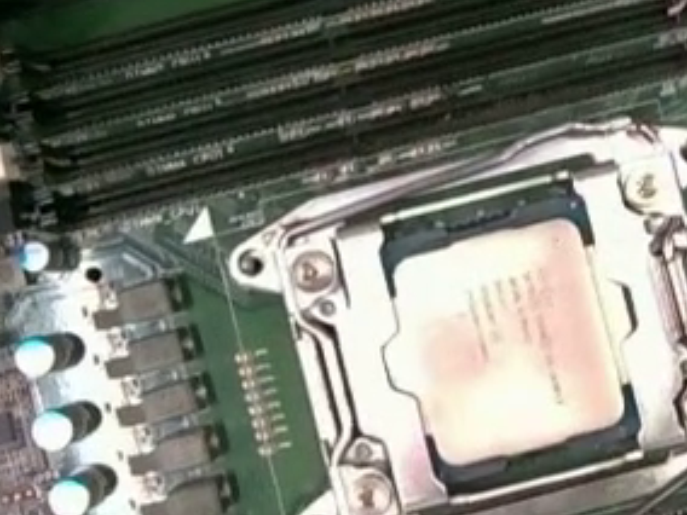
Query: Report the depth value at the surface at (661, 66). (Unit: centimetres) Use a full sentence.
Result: The surface at (661, 66) sits 19.0 centimetres from the camera.
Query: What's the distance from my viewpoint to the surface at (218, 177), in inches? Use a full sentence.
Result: From the viewpoint of this photo, the surface at (218, 177) is 7.9 inches away.
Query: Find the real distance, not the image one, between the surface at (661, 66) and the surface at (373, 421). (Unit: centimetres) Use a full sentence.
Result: The distance separating the surface at (661, 66) and the surface at (373, 421) is roughly 9.3 centimetres.
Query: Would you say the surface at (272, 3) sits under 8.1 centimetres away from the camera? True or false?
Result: False
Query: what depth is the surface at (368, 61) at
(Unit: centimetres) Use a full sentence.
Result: The camera sees the surface at (368, 61) at a depth of 19.9 centimetres.
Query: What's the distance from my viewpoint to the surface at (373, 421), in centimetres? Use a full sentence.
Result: In this image, the depth of the surface at (373, 421) is roughly 19.2 centimetres.
